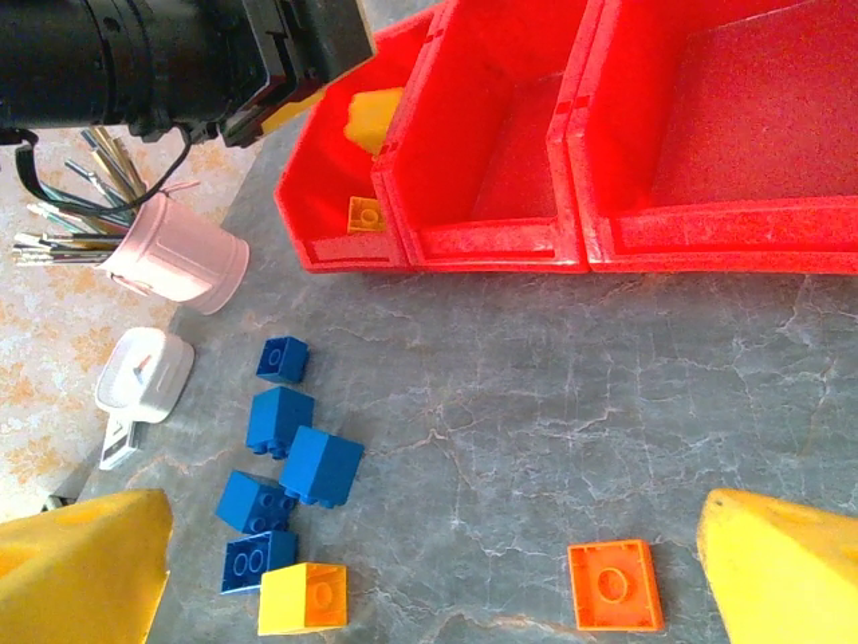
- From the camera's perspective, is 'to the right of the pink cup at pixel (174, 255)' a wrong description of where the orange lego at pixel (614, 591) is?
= no
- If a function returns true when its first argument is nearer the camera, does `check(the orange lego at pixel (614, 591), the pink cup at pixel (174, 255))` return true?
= yes
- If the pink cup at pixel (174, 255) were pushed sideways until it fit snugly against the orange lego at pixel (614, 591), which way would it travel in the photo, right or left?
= right
